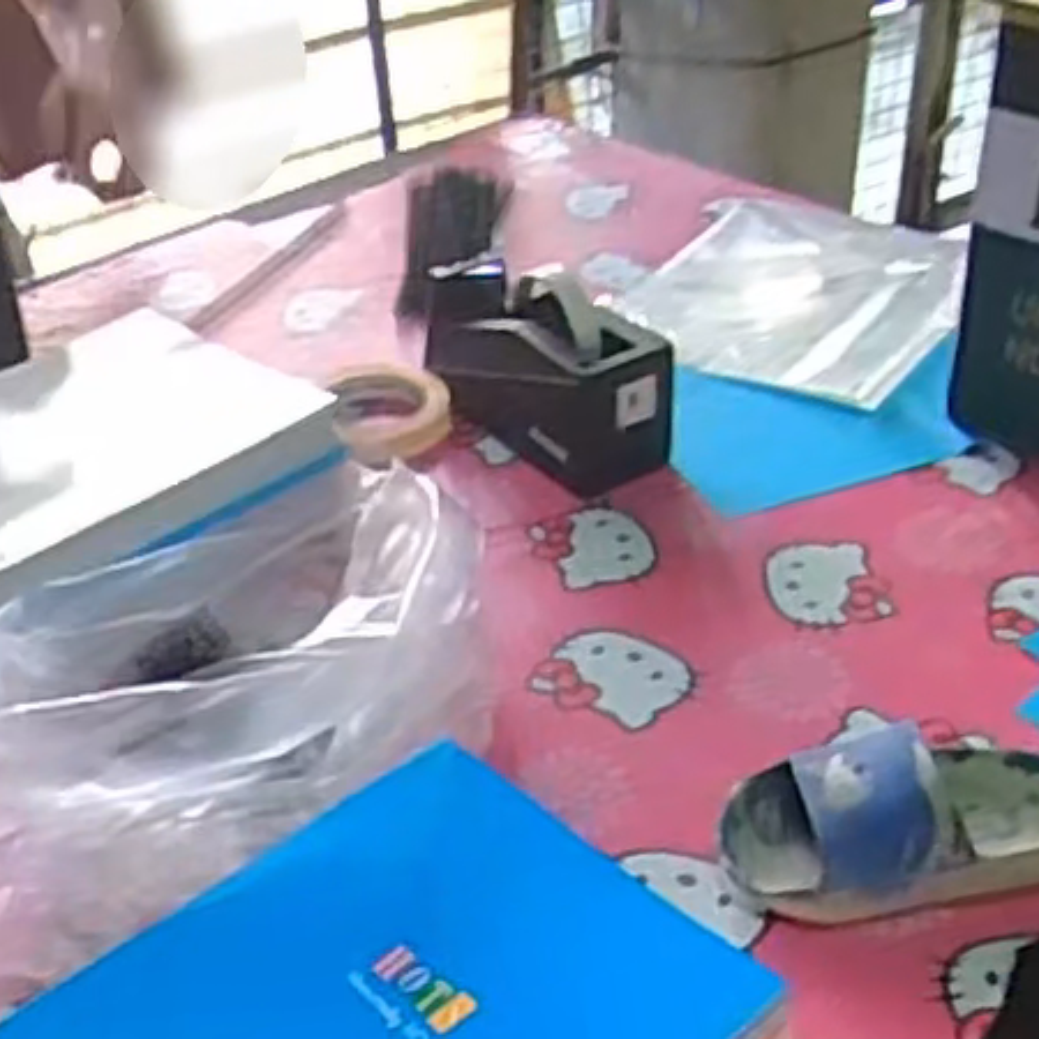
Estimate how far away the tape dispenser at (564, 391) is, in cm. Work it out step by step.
Edge pixels: (427, 280), (672, 442)
Physical span ≈ 20.2 cm
Span in pixels = √((672 − 427)² + (442 − 280)²) = 294 px
Focal length ≈ 1450 px
Depth = focal length × physical span / span in pixels = 1450 × 20.2 / 294 = 99.6 cm
